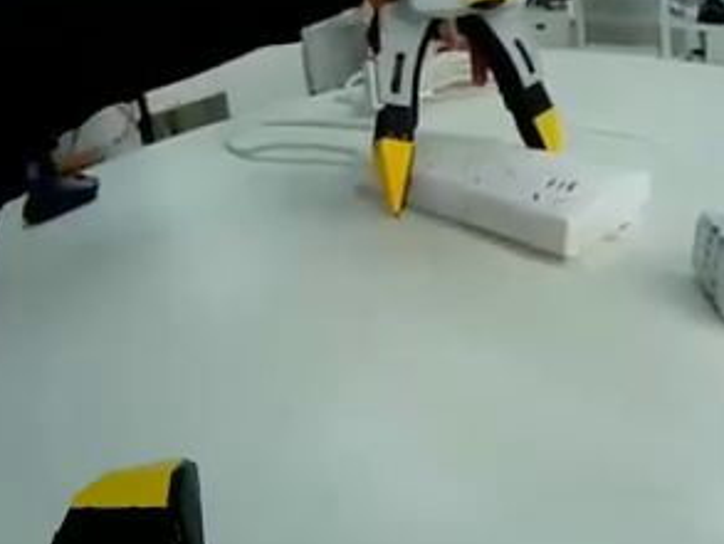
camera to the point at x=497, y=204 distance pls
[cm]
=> 28.4
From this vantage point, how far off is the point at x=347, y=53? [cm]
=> 406.6
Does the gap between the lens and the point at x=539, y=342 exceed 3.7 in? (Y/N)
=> Y.
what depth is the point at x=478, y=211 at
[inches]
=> 11.8
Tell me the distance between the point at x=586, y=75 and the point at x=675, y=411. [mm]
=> 717
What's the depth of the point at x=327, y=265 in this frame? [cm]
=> 30.4
